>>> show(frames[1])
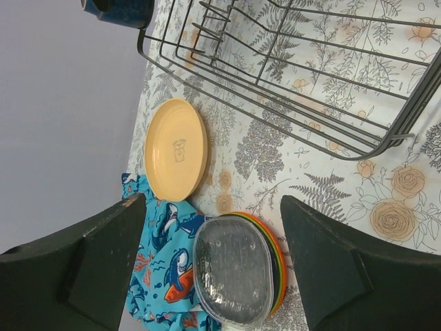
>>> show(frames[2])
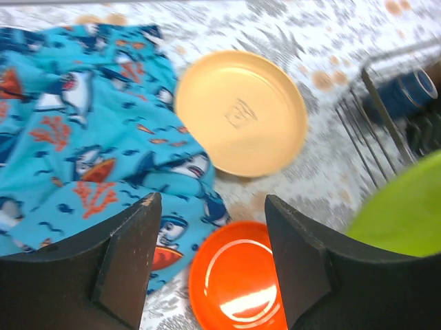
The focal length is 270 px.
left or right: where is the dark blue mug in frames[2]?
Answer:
Right.
